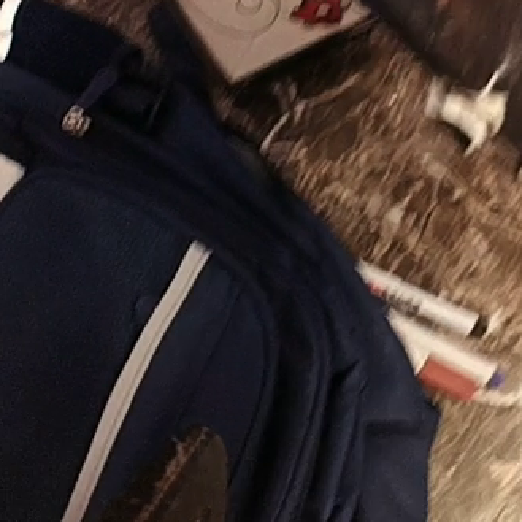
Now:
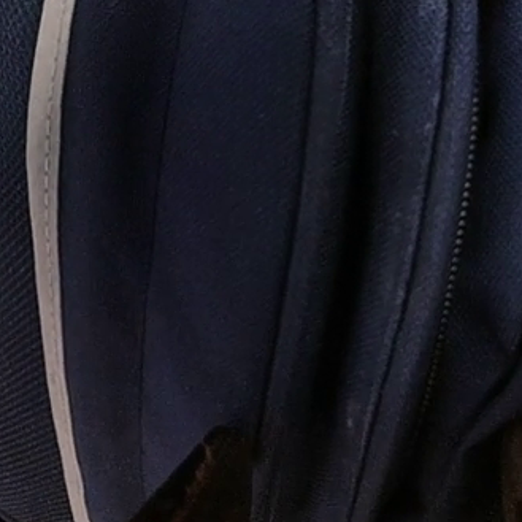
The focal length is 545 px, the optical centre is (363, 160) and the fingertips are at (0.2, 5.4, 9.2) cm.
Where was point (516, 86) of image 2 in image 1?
[337, 424]
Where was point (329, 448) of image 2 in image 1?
out of view
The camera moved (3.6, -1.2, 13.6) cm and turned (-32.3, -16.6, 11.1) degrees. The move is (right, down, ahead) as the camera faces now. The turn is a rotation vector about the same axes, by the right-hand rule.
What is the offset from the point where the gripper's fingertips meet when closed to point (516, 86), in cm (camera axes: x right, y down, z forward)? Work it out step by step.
Same point in image 1: (337, 424)
Lens distortion: too large to triangulate
Depth ~ 8.2 cm
Right of the camera = (x - centre x) * depth / focal length = (516 - 363) * 8.2 / 545 = 2.3 cm
Down from the camera = (y - centre y) * depth / focal length = (86 - 160) * 8.2 / 545 = -1.1 cm
From the fingertips = (right, down, depth) - fingertips = (2.3, -1.1, 8.2) - (0.2, 5.4, 9.2) = (2.1, -6.5, -1.0) cm
Between the fingers? no
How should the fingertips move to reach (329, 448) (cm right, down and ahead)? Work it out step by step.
Same point in image 1: out of view, so can't triangulate
Depth ~ 8.7 cm
Right of the camera ~ -0.6 cm
Down from the camera ~ 5.1 cm
From the fingertips = (right, down, depth) - fingertips = (-0.6, 5.1, 8.7) - (0.2, 5.4, 9.2) = (-0.8, -0.3, -0.5) cm
Between the fingers? yes
